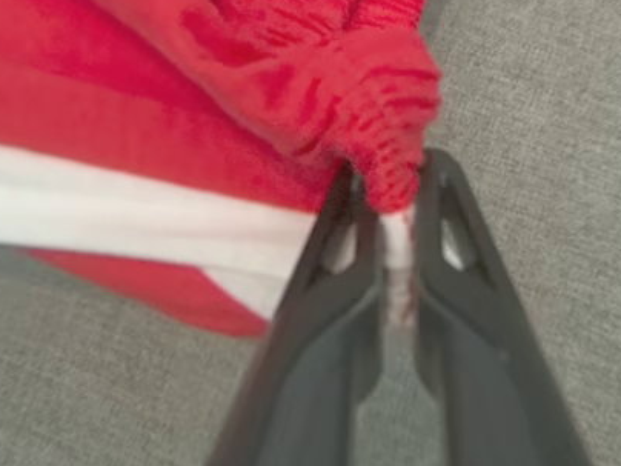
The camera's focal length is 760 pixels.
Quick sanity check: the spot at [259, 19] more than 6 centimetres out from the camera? yep
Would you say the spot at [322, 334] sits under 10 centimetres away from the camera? yep
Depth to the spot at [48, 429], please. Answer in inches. 7.2 inches
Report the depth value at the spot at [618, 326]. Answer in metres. 0.160 metres
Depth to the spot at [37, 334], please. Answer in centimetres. 18.3 centimetres
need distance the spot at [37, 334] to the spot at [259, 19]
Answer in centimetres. 8.8 centimetres
